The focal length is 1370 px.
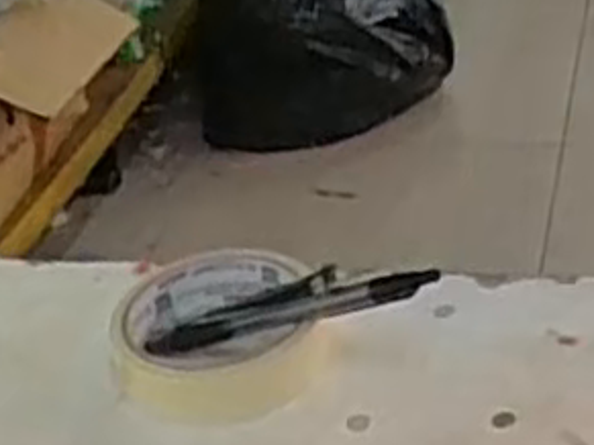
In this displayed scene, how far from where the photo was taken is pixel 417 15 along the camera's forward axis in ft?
7.328

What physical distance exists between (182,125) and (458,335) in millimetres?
1687

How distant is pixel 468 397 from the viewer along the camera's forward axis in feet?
1.771

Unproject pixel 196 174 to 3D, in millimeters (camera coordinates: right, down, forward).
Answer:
(-158, -76, 2173)

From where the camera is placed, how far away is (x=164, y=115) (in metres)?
2.236

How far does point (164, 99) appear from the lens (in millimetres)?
2231

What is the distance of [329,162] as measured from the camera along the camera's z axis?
2.141 m

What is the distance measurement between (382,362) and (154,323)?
0.104m

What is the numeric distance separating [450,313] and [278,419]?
0.309 ft

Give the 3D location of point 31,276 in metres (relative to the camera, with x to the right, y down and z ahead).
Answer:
(-0.128, 0.026, 0.663)

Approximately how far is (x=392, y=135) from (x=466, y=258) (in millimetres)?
264

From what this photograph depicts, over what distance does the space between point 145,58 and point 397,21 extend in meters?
0.413

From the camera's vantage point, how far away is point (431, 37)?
7.328 feet

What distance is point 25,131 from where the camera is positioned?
1794 mm

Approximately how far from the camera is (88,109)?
6.373 feet

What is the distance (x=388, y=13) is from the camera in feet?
7.305

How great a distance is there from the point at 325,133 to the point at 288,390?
169.4 cm

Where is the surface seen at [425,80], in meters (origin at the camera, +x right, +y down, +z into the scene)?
(0.210, -0.231, 2.224)
